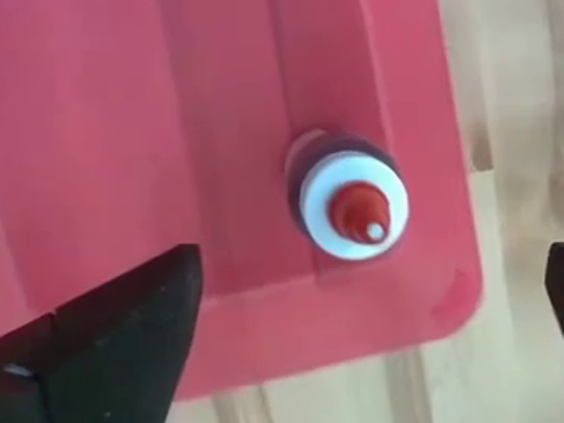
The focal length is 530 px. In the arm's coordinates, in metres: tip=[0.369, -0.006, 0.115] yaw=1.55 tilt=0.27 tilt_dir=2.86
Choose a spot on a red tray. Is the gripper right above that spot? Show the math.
Red tray: pixel (68, 89)
Spot straight below the gripper: (376, 252)
Offset right in the image ≈ -0.113 m
Offset up in the image ≈ 0.046 m
Image right, in the arm's axes = (cos(yaw), sin(yaw)) = (cos(1.55), sin(1.55)) = (0.021, 1.000)
Image up, in the arm's axes = (-sin(yaw), cos(yaw)) = (-1.000, 0.021)
Move = offset right * image right + offset up * image up = -0.113 * (0.021, 1.000) + 0.046 * (-1.000, 0.021) = (-0.048, -0.112) m
New position = tip + move = (0.369, -0.006) + (-0.048, -0.112) = (0.321, -0.118) m
Length of the move = sqrt((-0.048)^2 + (-0.112)^2) = 0.122 m
Lined up (within 0.02 m)? 0.122 >= 0.02, so no
